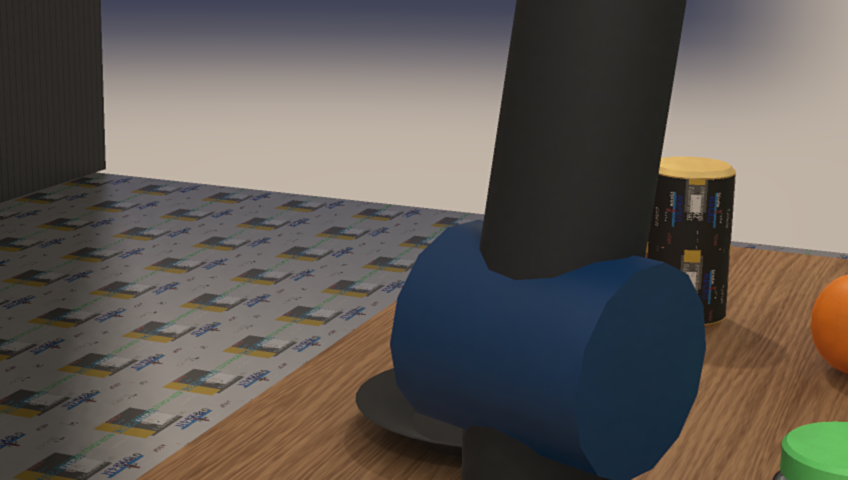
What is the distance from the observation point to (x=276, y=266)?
15.857ft

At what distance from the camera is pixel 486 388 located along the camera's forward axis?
615 mm

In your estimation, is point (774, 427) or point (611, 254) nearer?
point (611, 254)

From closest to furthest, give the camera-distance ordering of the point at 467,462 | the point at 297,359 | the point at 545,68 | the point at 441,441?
the point at 545,68, the point at 467,462, the point at 441,441, the point at 297,359

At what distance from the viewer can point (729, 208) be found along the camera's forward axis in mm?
1164

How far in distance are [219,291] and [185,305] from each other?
16.7cm

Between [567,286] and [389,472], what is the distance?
32.8 centimetres

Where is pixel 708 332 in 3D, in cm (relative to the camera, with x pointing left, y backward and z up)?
(-21.5, -117.1, -7.0)

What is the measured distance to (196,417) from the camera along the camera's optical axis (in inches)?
140.16

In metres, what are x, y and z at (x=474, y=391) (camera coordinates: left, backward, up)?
(-0.020, -0.621, -0.061)

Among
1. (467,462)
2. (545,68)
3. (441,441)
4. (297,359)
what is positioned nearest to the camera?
(545,68)

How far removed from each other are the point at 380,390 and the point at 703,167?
0.332m

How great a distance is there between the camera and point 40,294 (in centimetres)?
448.7

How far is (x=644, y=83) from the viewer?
1.989 feet

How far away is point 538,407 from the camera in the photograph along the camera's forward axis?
59.9cm

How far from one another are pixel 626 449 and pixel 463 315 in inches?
3.29

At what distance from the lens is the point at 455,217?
5514 mm

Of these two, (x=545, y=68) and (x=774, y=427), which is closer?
(x=545, y=68)

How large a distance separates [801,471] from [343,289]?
3975 mm

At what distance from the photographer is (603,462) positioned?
60.5cm

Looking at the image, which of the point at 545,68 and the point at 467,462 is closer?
the point at 545,68

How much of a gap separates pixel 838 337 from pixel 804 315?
0.169m

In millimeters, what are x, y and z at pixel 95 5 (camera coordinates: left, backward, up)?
(1269, -5998, 906)
